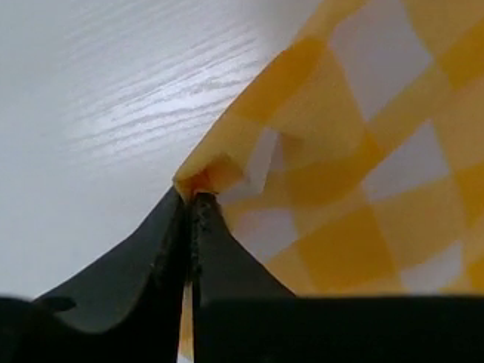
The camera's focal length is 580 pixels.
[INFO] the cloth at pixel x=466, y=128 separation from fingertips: 0.128 m
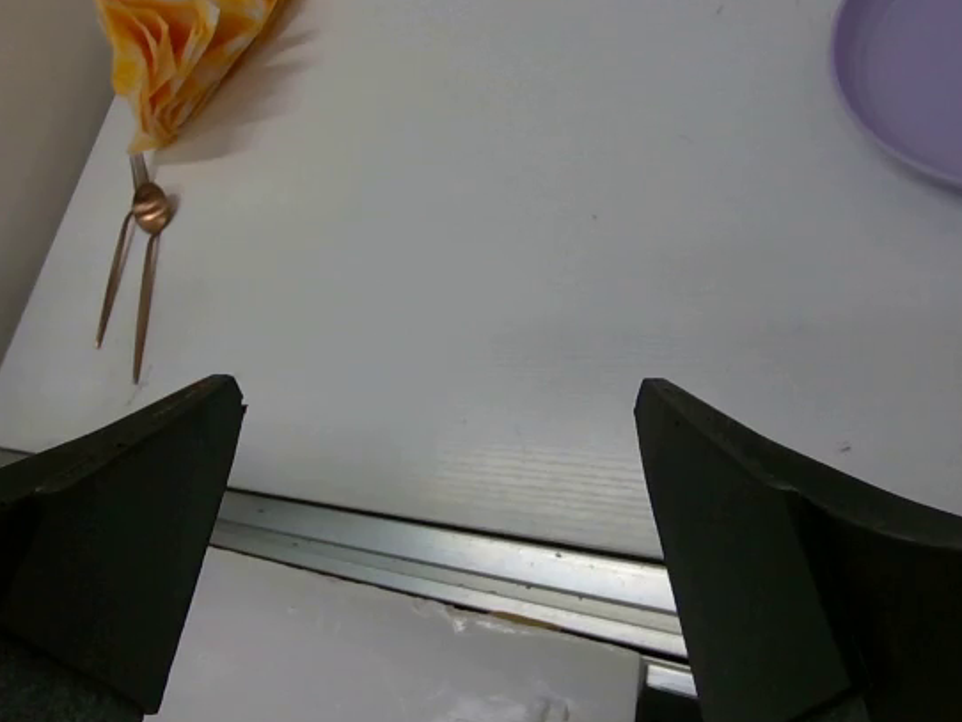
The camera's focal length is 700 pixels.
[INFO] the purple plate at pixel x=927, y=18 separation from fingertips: 0.377 m
